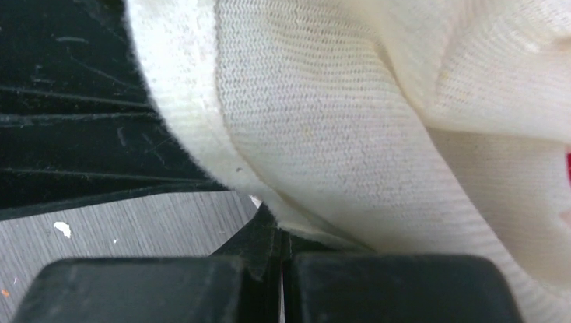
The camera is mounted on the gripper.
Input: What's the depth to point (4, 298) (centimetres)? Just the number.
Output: 17.7
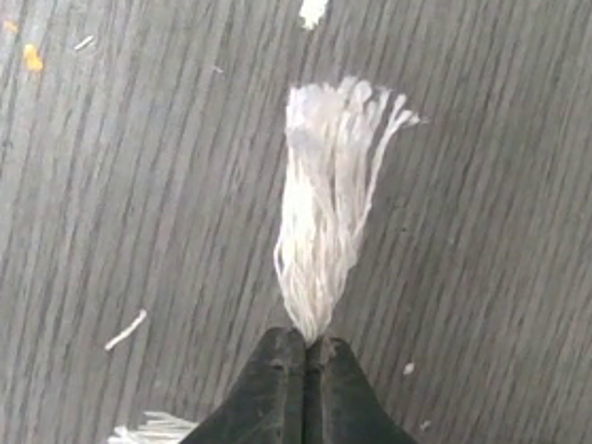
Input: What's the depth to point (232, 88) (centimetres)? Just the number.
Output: 15.3
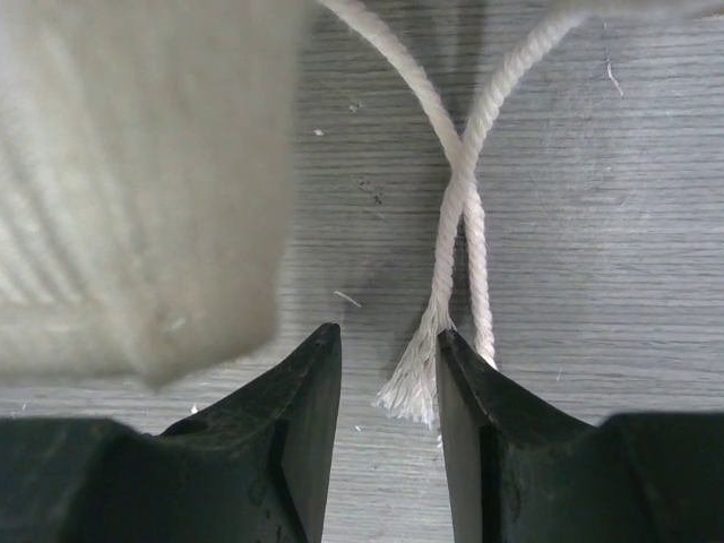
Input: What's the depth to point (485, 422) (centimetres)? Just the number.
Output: 7.5
